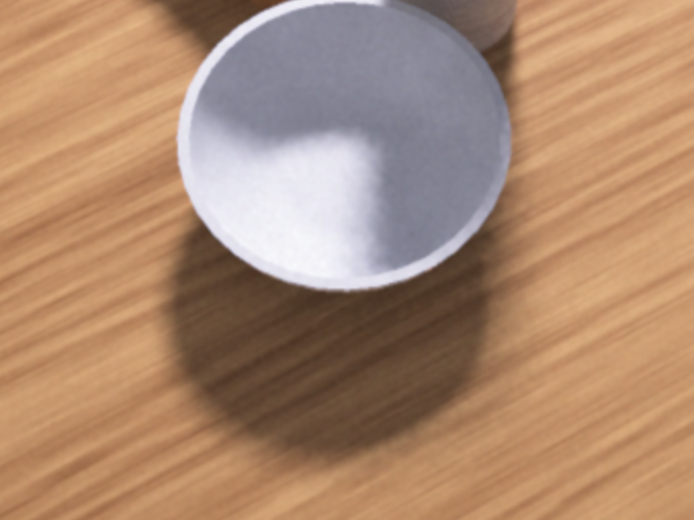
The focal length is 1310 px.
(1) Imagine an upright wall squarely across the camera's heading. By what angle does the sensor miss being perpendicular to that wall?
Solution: 23°.
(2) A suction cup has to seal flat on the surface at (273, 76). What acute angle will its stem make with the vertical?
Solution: 52°.
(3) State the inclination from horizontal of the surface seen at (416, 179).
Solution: 2°.
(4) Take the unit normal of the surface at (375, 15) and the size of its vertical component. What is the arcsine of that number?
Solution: 17°.
